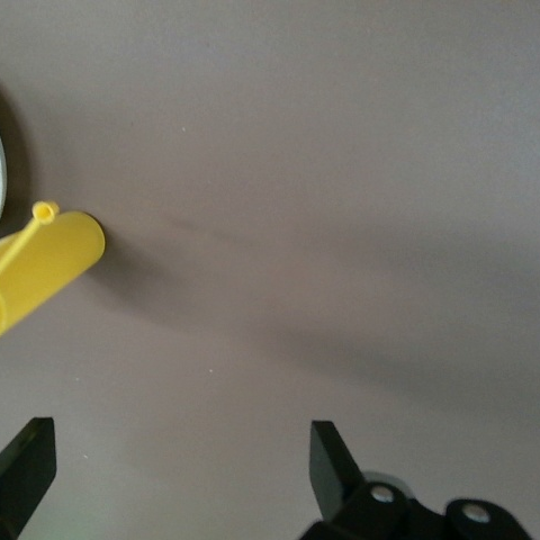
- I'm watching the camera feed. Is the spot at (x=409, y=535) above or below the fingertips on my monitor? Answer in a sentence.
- In the frame, the spot at (x=409, y=535) is below the fingertips.
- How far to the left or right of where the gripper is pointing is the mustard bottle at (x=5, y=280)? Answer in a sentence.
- To be in line with the mustard bottle at (x=5, y=280), the fingertips should slide 4.0 inches to the left.
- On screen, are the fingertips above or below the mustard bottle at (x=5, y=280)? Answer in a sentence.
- In the photo, the fingertips are below the mustard bottle at (x=5, y=280).
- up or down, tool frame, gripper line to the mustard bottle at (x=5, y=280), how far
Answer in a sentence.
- Looking through the wrist camera, the vertical separation between the gripper's forward line and the mustard bottle at (x=5, y=280) is 1.8 inches up.
